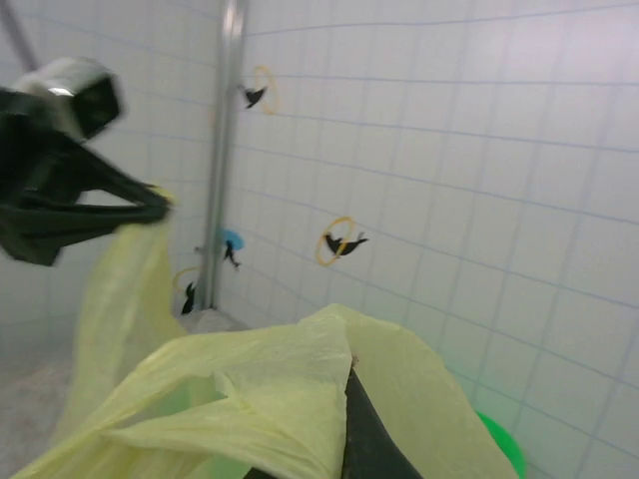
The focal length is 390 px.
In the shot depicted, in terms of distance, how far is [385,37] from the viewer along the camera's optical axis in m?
0.598

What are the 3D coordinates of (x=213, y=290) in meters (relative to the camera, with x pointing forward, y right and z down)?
(0.932, -0.263, 0.121)

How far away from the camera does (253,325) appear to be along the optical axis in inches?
34.01

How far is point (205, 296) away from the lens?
92.9 cm

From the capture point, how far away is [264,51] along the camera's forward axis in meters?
0.775

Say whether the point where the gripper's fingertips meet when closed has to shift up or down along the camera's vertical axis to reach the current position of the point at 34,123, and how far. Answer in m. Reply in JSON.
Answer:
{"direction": "up", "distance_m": 0.102}

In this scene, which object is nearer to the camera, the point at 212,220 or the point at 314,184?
the point at 314,184

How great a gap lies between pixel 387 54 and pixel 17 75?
56.0 cm

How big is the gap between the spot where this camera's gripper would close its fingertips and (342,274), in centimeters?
59.5

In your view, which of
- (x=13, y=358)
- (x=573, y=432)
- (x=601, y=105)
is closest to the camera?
(x=601, y=105)

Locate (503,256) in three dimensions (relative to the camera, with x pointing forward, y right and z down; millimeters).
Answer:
(510, 236, 22)

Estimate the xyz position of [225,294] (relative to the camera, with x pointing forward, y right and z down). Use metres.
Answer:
(0.924, -0.232, 0.130)

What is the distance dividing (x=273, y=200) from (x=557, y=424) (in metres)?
0.588

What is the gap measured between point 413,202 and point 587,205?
0.222 metres

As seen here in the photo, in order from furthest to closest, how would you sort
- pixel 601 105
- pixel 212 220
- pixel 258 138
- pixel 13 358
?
pixel 212 220
pixel 258 138
pixel 13 358
pixel 601 105

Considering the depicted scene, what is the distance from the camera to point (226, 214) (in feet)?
2.939

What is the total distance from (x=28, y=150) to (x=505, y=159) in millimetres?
494

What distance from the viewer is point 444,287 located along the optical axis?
0.566 meters

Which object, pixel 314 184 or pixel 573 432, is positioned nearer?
pixel 573 432

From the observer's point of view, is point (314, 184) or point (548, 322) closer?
point (548, 322)

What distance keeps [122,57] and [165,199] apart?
570 mm

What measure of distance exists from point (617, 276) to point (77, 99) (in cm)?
54.0

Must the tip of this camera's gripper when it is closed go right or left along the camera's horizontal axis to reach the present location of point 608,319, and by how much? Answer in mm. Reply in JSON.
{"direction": "right", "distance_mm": 322}

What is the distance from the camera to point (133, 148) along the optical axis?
0.733 metres

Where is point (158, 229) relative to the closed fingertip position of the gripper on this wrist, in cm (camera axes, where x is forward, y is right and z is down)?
(15.5, -10.8, -4.2)

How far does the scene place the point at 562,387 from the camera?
0.474 metres

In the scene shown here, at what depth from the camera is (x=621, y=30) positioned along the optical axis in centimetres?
41.6
